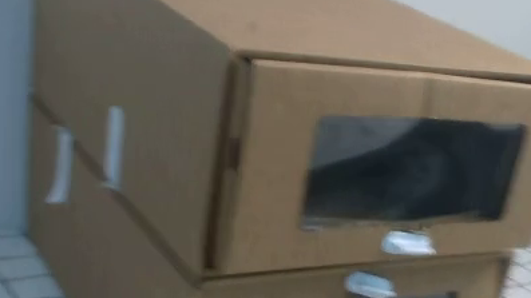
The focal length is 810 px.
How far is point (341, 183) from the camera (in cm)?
49.6
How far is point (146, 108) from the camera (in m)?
0.512
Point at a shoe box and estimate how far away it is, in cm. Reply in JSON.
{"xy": [145, 163], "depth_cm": 52.0}
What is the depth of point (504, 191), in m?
0.575
